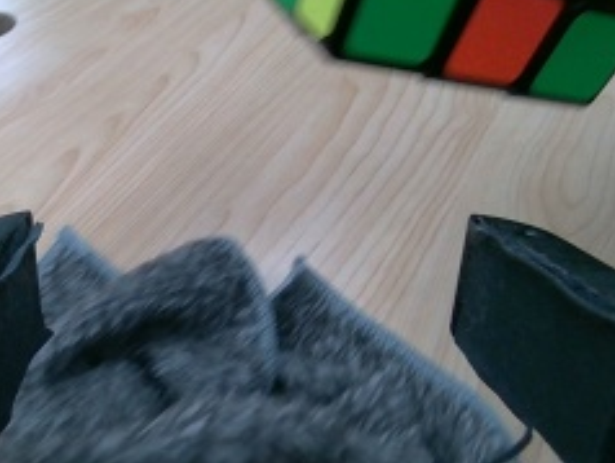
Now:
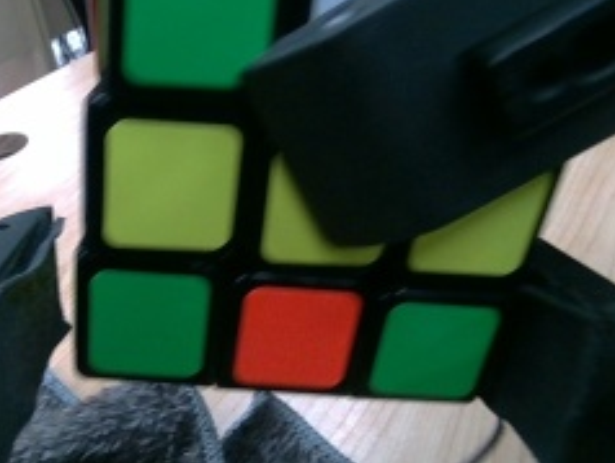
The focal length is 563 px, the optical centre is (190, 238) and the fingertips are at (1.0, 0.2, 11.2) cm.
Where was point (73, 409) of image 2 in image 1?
[141, 270]
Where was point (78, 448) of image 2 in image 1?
[154, 303]
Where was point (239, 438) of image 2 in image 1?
[280, 302]
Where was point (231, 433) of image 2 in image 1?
[276, 296]
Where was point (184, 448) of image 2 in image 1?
[240, 307]
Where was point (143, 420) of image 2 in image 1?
[207, 279]
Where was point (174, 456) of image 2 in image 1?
[232, 313]
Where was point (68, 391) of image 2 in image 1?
[104, 264]
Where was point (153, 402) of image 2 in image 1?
[213, 265]
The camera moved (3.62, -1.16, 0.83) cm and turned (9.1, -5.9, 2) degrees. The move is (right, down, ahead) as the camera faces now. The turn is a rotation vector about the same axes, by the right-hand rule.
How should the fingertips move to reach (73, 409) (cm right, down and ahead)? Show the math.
In image 1: (141, 270)
Lens distortion: small
Without the rotation = (141, 270) rotated by (-9.1, 5.9, -2) degrees = (202, 362)
Shift in x = 202 - 73 = 129 px
Pixels from centre = 202 - 190 = 12 px
Depth = (focal length * move right - pixels from centre * move ahead) / shift = (563 * 3.62 - 12 * 0.83) / 129 = (2038.06 - 9.96) / 129 = 2028.1 / 129 = 15.7 cm
Right of the camera = (x - centre x) * depth / focal length = (73 - 190) * 15.7 / 563 = -3.3 cm
Down from the camera = (y - centre y) * depth / focal length = (409 - 238) * 15.7 / 563 = 4.8 cm
Offset = (right, down, depth) - fingertips = (-3.3, 4.8, 15.7) - (1.0, 0.2, 11.2) = (-4.3, 4.6, 4.5) cm
Between the fingers? no
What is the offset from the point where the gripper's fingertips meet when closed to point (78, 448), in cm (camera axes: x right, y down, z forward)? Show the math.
In image 1: (154, 303)
Lens distortion: small
Without the rotation = (154, 303) rotated by (-9.1, 5.9, -2) degrees = (216, 396)
Shift in x = 216 - 78 = 138 px
Pixels from centre = 216 - 190 = 26 px
Depth = (focal length * move right - pixels from centre * move ahead) / shift = (563 * 3.62 - 26 * 0.83) / 138 = (2038.06 - 21.58) / 138 = 2016.48 / 138 = 14.6 cm
Right of the camera = (x - centre x) * depth / focal length = (78 - 190) * 14.6 / 563 = -2.9 cm
Down from the camera = (y - centre y) * depth / focal length = (448 - 238) * 14.6 / 563 = 5.4 cm
Offset = (right, down, depth) - fingertips = (-2.9, 5.4, 14.6) - (1.0, 0.2, 11.2) = (-3.9, 5.2, 3.4) cm
Between the fingers? no
